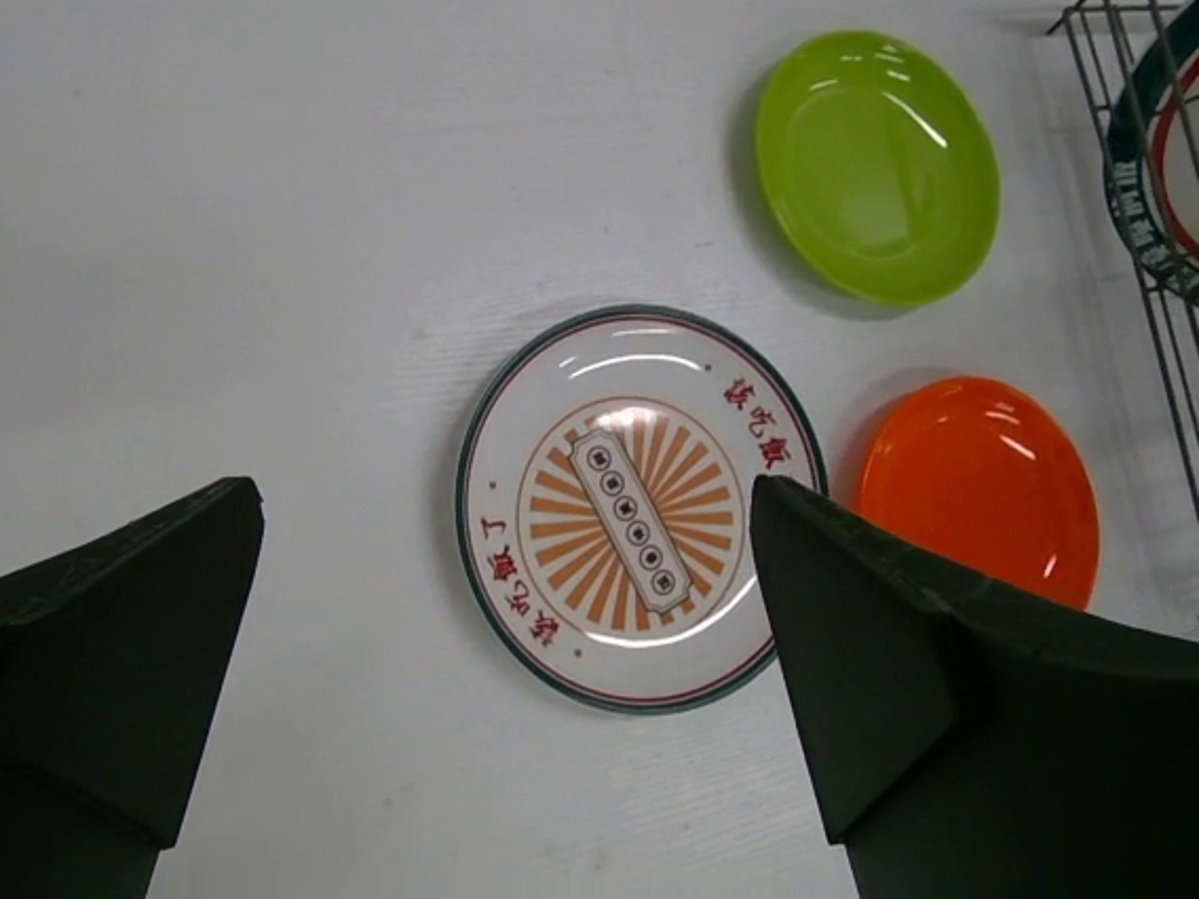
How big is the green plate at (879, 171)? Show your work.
Physical span ~ 15.0 cm
Opposite edges: (809, 43), (946, 295)
Apparent span = sqrt((946 - 809)**2 + (295 - 43)**2) = 287 px
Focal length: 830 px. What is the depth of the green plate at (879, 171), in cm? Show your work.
Distance = focal length * physical span / apparent span = 830 * 15.0 / 287 = 43.4 cm
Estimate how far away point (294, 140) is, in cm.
36.0
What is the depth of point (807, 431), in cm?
39.5
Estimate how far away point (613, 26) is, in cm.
41.3
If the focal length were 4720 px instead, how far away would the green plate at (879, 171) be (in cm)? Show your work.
Distance = focal length * physical span / apparent span = 4720 * 15.0 / 287 = 246.7 cm
